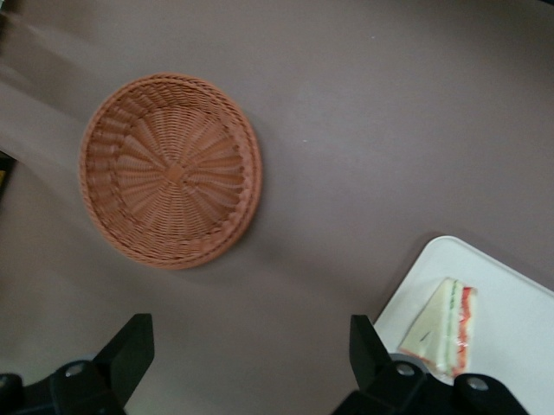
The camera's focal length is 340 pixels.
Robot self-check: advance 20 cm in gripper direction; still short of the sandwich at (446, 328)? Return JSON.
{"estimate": true}

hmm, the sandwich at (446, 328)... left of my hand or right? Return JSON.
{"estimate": "right"}

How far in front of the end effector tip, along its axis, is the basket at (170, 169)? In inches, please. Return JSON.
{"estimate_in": 15.7}

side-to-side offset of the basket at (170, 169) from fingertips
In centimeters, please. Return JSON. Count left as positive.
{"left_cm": 16.4}

